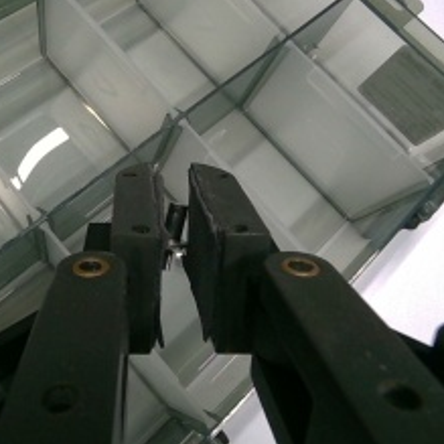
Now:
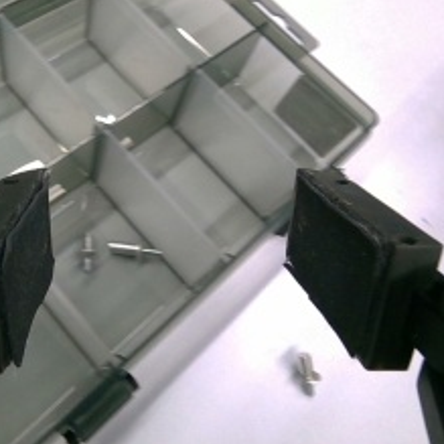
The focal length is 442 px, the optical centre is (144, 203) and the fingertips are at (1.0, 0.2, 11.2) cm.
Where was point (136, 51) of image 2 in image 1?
[203, 17]
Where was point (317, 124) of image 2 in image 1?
[416, 106]
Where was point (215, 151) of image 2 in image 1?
[296, 139]
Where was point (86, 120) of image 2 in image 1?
[153, 104]
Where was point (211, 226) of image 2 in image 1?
[292, 226]
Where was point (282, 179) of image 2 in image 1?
[387, 177]
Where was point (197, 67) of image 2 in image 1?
[287, 38]
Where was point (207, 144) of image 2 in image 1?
[286, 132]
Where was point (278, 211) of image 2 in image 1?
[365, 211]
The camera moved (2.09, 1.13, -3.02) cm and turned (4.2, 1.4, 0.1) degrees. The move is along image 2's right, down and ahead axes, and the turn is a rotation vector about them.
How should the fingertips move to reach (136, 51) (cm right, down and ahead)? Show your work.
In image 1: (203, 17)
Lens distortion: small
Without the rotation = (203, 17) rotated by (-4.2, -1.4, -0.1) degrees = (190, 54)
Shift in x = 190 - 136 = 54 px
Pixels from centre = 190 - 144 = 46 px
Depth = (focal length * move right - pixels from centre * move ahead) / shift = (442 * 2.09 - 46 * (-3.02)) / 54 = (923.78 - (-138.92)) / 54 = 1062.7 / 54 = 19.7 cm
Right of the camera = (x - centre x) * depth / focal length = (136 - 144) * 19.7 / 442 = -0.4 cm
Down from the camera = (y - centre y) * depth / focal length = (51 - 203) * 19.7 / 442 = -6.8 cm
Offset = (right, down, depth) - fingertips = (-0.4, -6.8, 19.7) - (1.0, 0.2, 11.2) = (-1.4, -7.0, 8.5) cm
Would closing now pinch that exact spot? no
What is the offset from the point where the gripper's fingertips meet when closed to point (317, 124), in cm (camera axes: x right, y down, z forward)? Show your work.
In image 1: (416, 106)
Lens distortion: small
Without the rotation = (416, 106) rotated by (-4.2, -1.4, -0.1) degrees = (398, 140)
Shift in x = 398 - 317 = 81 px
Pixels from centre = 398 - 144 = 254 px
Depth = (focal length * move right - pixels from centre * move ahead) / shift = (442 * 2.09 - 254 * (-3.02)) / 81 = (923.78 - (-767.08)) / 81 = 1690.86 / 81 = 20.9 cm
Right of the camera = (x - centre x) * depth / focal length = (317 - 144) * 20.9 / 442 = 8.2 cm
Down from the camera = (y - centre y) * depth / focal length = (124 - 203) * 20.9 / 442 = -3.7 cm
Offset = (right, down, depth) - fingertips = (8.2, -3.7, 20.9) - (1.0, 0.2, 11.2) = (7.2, -3.9, 9.7) cm
Would closing now pinch that exact spot? no
